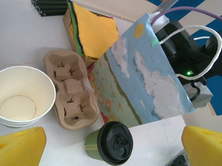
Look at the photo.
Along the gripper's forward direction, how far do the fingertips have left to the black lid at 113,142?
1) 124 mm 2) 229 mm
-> 1) 124 mm
